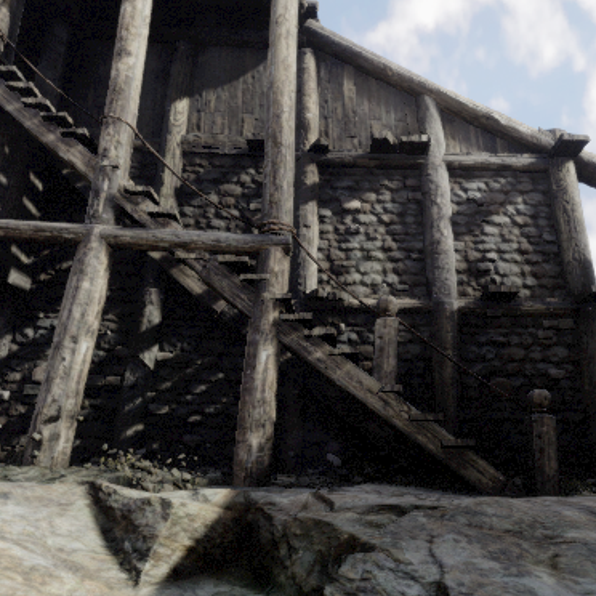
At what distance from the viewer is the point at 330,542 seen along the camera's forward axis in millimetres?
3709

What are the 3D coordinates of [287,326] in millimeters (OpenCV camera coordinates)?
(-98, 372, 6407)

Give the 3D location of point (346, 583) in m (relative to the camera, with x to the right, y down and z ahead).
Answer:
(0.34, 1.95, 3.30)

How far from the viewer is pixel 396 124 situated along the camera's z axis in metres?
10.1

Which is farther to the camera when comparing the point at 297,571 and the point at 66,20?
the point at 66,20

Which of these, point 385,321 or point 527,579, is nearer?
point 527,579

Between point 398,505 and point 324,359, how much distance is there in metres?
2.41

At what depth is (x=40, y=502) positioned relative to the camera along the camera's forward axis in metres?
4.26

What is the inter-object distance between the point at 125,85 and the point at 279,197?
2.86m

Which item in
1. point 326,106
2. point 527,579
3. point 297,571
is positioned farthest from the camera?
point 326,106

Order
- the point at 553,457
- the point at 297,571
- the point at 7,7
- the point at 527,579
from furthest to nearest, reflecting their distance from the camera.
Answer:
1. the point at 7,7
2. the point at 553,457
3. the point at 297,571
4. the point at 527,579

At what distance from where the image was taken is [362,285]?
8864 mm

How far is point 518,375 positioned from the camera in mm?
8026

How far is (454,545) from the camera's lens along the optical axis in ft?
11.0

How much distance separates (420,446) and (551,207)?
5.81 meters

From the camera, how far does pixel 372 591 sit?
3197mm

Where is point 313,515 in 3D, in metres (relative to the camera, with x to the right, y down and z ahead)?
(0.14, 1.79, 4.05)

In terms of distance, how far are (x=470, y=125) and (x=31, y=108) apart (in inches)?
291

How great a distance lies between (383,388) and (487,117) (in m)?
6.49

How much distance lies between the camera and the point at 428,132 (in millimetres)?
9767

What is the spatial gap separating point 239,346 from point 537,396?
15.5 feet

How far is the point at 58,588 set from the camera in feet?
11.0

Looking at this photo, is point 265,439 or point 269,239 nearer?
point 265,439
